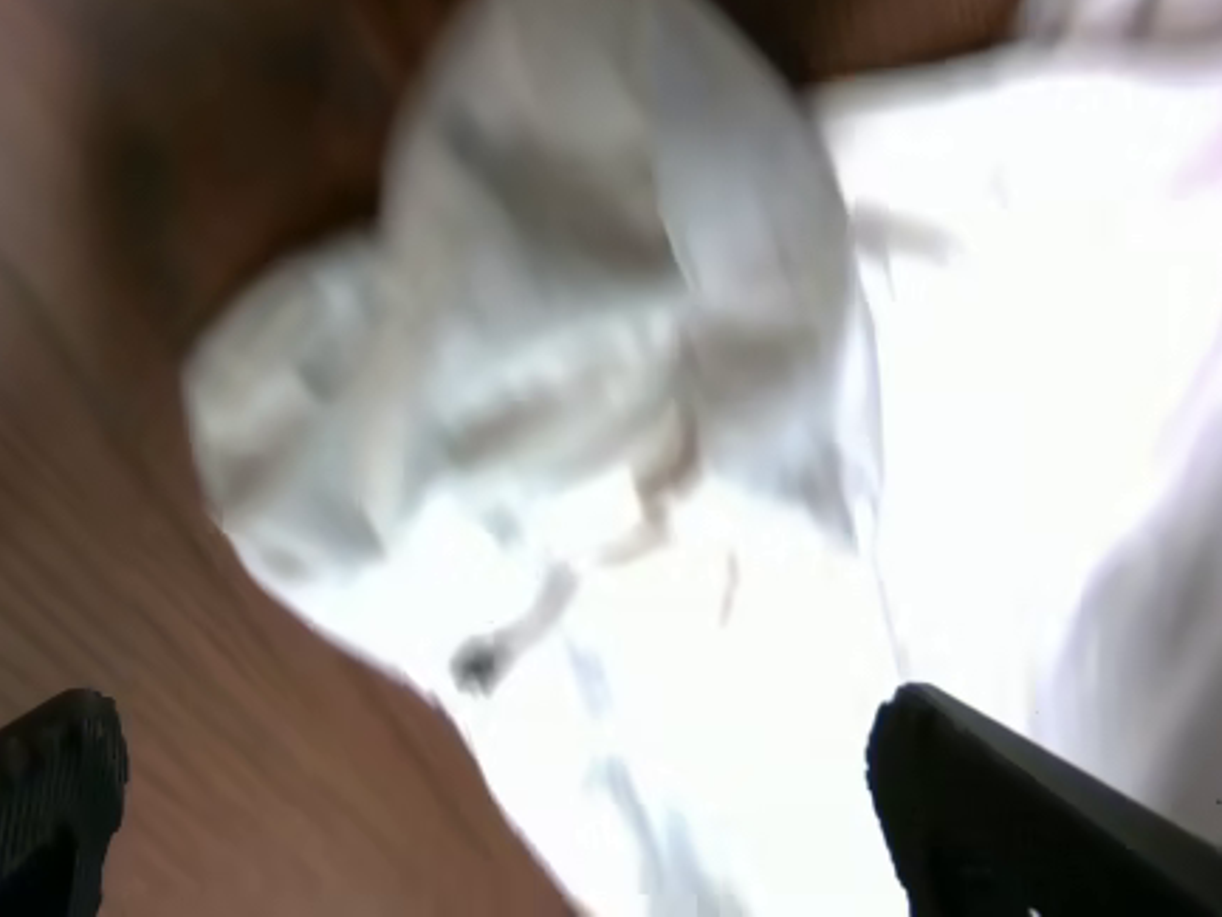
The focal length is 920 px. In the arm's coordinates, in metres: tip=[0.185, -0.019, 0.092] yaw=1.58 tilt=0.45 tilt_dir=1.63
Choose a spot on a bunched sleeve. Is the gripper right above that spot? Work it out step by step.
Bunched sleeve: pixel (554, 382)
Where the gripper would land: (292, 423)
Offset right in the image ≈ 0.049 m
Offset up in the image ≈ 0.003 m
Image right, in the arm's axes = (cos(yaw), sin(yaw)) = (cos(1.58), sin(1.58)) = (-0.009, 1.000)
Image up, in the arm's axes = (-sin(yaw), cos(yaw)) = (-1.000, -0.009)
Move = offset right × image right + offset up × image up = 0.049 × (-0.009, 1.000) + 0.003 × (-1.000, -0.009) = (-0.003, 0.049) m
Goal = tip + move = (0.185, -0.019) + (-0.003, 0.049) = (0.182, 0.030) m
Length of the move = √((-0.003)² + 0.049²) = 0.049 m
Lined up (within 0.02 m)? 0.049 ≥ 0.02, so no
